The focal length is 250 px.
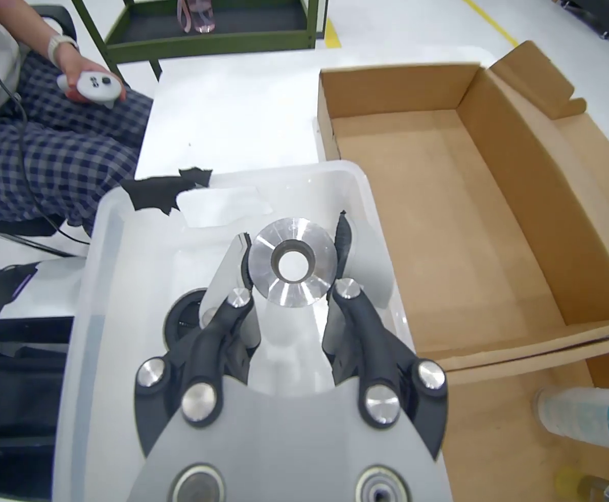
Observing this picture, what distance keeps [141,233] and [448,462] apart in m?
0.32

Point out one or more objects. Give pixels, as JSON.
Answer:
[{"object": "metal ring", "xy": [262, 267]}, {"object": "clear bin", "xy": [359, 178]}]

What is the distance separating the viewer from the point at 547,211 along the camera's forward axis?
233 mm

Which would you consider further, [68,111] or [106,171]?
[68,111]

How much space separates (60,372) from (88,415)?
525 mm

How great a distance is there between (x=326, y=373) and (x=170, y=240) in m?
0.20

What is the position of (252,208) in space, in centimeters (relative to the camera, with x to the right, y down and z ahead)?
(-4.8, -3.7, 21.3)

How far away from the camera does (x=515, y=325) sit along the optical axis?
22.8 cm

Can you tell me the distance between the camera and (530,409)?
0.20 meters

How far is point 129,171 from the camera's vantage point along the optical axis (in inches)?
14.18

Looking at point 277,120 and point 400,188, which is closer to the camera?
point 400,188

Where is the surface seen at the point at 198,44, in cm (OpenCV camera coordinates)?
(-32.0, -62.0, 66.5)

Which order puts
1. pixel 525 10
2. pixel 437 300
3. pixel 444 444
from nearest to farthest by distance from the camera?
1. pixel 444 444
2. pixel 437 300
3. pixel 525 10

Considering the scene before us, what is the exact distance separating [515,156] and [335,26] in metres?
1.96

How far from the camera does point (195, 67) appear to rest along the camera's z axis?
0.38 metres

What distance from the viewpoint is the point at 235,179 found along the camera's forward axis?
179 millimetres

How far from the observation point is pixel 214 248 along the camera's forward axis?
0.26m

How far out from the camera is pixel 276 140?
321 millimetres
